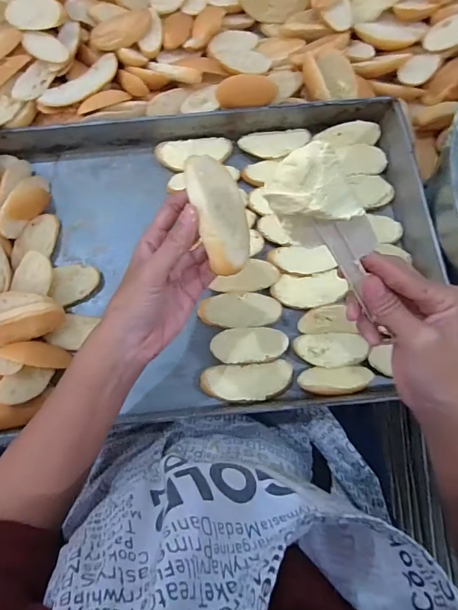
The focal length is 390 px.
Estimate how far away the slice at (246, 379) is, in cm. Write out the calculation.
Endpoints: (200, 387), (292, 379)
Actual size ≈ 10.9 cm
Size in pixels = √((292 - 200)² + (387 - 379)²) = 92 px
Depth = focal length × actual size / size in pixels = 390 × 10.9 / 92 = 46.2 cm
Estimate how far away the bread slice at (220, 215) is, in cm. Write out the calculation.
Endpoints: (202, 156), (237, 273)
Actual size ≈ 9.4 cm
Size in pixels = √((237 - 202)² + (273 - 156)²) = 122 px
Depth = focal length × actual size / size in pixels = 390 × 9.4 / 122 = 30.0 cm
